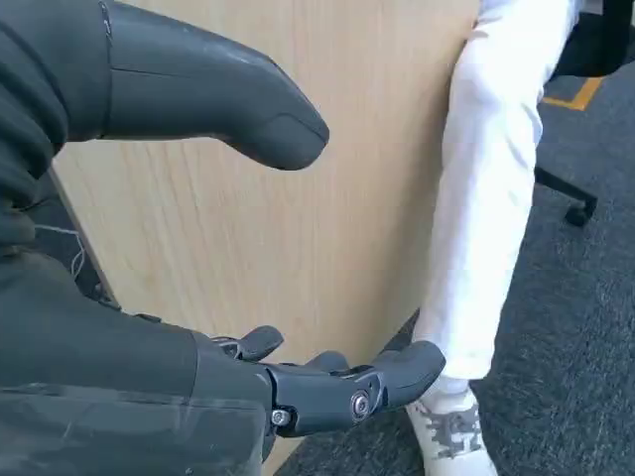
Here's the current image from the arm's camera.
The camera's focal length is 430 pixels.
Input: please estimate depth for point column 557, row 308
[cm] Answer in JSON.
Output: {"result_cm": 96.1}
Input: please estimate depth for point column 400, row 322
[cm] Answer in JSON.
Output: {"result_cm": 86.7}
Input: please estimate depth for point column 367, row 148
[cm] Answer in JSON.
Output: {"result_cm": 50.6}
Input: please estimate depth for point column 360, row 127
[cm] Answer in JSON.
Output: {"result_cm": 47.7}
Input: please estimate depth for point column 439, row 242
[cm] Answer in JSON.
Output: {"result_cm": 58.7}
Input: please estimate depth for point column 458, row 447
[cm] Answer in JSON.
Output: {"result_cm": 64.5}
